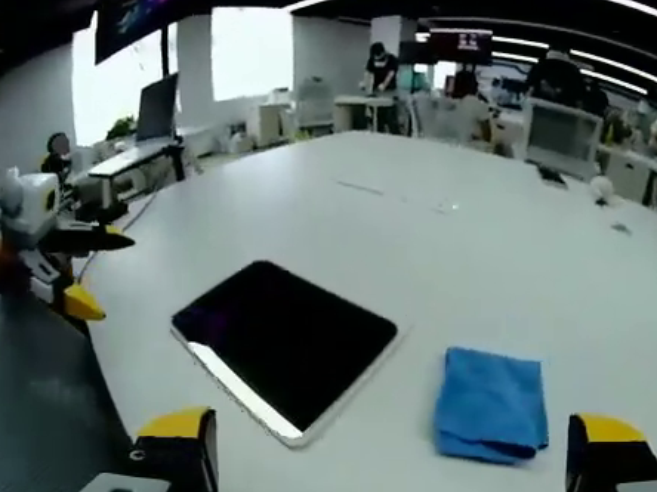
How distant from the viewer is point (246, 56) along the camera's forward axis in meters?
4.81

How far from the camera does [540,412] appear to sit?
0.601ft

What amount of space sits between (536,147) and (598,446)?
6.156ft

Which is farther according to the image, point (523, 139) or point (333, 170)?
point (523, 139)

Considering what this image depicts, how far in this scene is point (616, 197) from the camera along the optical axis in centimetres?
66.3

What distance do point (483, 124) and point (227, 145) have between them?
4.14 metres

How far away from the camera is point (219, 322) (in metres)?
0.33

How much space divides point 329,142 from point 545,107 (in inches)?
47.29

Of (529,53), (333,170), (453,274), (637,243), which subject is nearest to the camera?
(453,274)

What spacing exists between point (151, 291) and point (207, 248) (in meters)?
0.12

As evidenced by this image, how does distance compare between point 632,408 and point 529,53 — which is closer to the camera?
point 632,408

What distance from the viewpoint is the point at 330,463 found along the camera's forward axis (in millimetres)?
191

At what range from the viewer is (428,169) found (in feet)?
2.60

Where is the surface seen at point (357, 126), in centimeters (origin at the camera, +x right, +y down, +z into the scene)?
(37.7, -178.1, 439.2)

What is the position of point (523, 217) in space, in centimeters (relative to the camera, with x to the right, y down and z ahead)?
(37.4, -6.3, 52.4)

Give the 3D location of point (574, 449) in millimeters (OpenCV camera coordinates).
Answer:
(77, 65, 60)

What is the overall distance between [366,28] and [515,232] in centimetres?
768.1

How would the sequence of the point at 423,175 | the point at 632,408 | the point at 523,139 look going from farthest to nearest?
1. the point at 523,139
2. the point at 423,175
3. the point at 632,408

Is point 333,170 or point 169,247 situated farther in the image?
point 333,170

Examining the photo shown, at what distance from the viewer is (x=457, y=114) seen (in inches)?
75.91

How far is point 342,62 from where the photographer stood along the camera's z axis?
6134mm

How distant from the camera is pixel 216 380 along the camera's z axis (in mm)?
264

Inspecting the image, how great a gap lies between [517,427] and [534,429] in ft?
0.05
